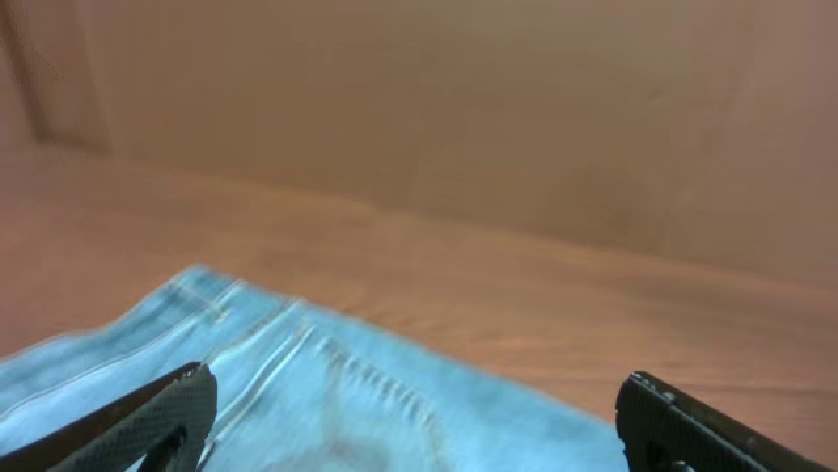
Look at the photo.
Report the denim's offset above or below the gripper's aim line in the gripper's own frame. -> Down 0.156 meters
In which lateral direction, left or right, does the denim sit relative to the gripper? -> Left
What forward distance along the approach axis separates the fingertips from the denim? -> 0.141 meters
